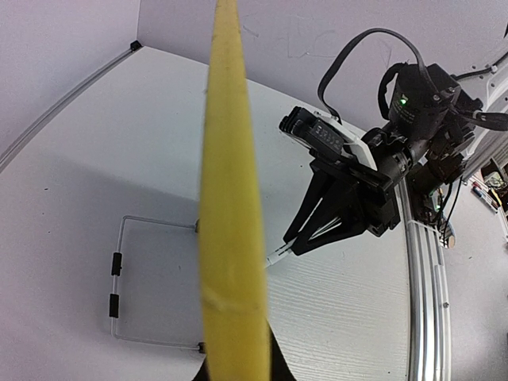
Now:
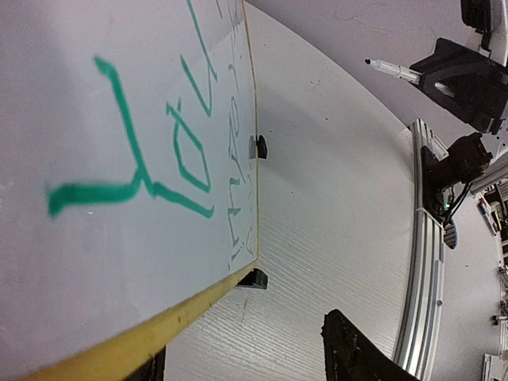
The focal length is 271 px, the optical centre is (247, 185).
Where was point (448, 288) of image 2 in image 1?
[452, 287]
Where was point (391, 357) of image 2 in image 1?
[406, 368]
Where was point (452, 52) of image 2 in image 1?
moved
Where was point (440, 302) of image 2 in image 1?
[446, 304]
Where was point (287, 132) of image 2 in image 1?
[266, 194]
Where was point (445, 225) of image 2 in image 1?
[439, 227]
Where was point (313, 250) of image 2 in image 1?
[310, 297]
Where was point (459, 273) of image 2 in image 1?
[462, 267]
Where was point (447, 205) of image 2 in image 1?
[438, 207]
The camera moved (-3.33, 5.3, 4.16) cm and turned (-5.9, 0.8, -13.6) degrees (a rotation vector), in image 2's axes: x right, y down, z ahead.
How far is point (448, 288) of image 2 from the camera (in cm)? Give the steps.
In image 1: (452, 287)
Lens distortion: too large to triangulate
Depth by eye ≈ 39.8 cm
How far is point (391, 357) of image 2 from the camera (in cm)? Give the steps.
In image 1: (406, 368)
Lens distortion: too large to triangulate
Depth by eye ≈ 29.0 cm
